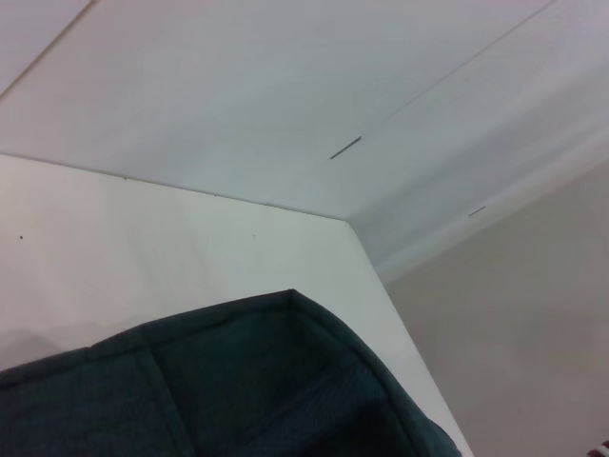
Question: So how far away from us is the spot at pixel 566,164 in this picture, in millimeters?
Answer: 1229 mm, roughly.

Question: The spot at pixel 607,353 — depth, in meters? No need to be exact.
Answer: It's about 1.42 m away.

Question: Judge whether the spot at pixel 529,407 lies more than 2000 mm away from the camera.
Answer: No.

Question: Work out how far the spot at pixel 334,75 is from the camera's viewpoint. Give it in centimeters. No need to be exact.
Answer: Estimated at 49 cm.

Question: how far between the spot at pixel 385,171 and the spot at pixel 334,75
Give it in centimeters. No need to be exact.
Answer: Just about 30 cm.

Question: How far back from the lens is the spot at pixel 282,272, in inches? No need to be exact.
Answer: It's 25 in away.

